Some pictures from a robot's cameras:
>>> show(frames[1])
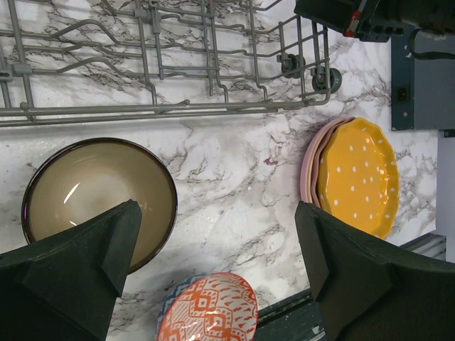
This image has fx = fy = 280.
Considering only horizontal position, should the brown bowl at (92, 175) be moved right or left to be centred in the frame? right
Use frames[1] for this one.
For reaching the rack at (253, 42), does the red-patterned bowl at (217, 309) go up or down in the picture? up
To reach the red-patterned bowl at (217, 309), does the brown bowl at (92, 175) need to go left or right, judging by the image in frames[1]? right
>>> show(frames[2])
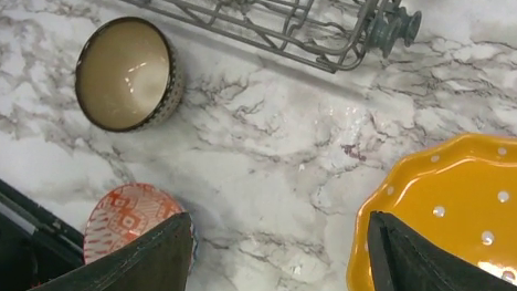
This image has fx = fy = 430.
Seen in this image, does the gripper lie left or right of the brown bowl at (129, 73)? right
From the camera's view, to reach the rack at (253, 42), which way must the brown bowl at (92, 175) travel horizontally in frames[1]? right
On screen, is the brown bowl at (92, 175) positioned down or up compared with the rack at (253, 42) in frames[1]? down
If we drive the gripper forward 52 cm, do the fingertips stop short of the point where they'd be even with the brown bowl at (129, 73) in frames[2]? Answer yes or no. no
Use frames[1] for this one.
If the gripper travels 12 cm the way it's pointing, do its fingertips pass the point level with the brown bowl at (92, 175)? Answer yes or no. yes
